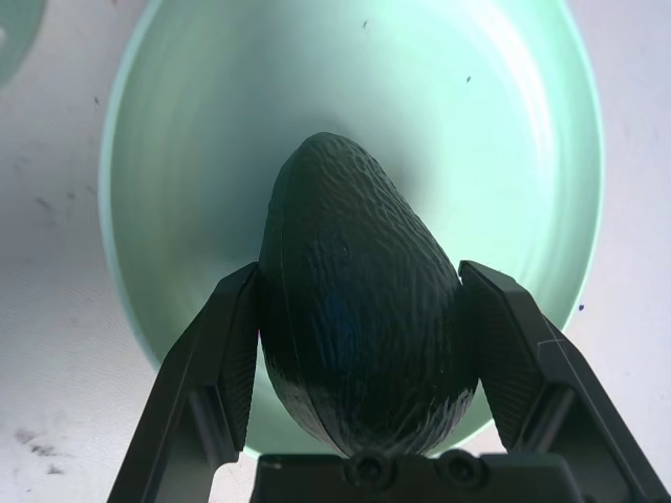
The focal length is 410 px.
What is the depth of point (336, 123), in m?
0.138
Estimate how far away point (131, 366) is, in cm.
12.9
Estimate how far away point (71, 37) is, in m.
0.109
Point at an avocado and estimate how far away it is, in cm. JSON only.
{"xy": [367, 345], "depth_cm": 8.7}
